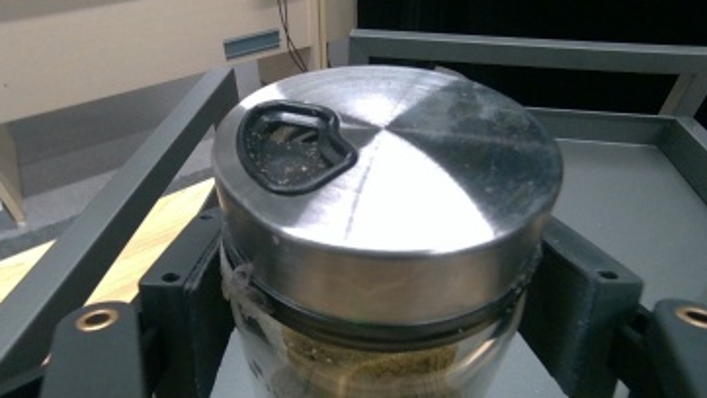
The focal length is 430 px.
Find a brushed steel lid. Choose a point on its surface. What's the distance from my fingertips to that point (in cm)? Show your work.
Where the fingertips would meet: pixel (360, 235), depth: about 11.4 cm
Brushed steel lid: pixel (395, 244), depth: about 5.3 cm
Forward = object depth - fingertip depth = 5.3 - 11.4 = -6.1 cm
Right of the fingertips: about -0.1 cm
Down from the fingertips: about -0.3 cm
Total distance = sqrt(forward^2 + right^2 + down^2) = sqrt((-6.1)^2 + (-0.1)^2 + (-0.3)^2) = 6.1 cm
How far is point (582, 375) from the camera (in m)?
0.073
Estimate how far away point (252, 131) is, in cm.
7.2
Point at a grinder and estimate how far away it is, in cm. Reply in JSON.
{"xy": [389, 168], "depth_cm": 6.5}
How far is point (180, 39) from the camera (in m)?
1.280
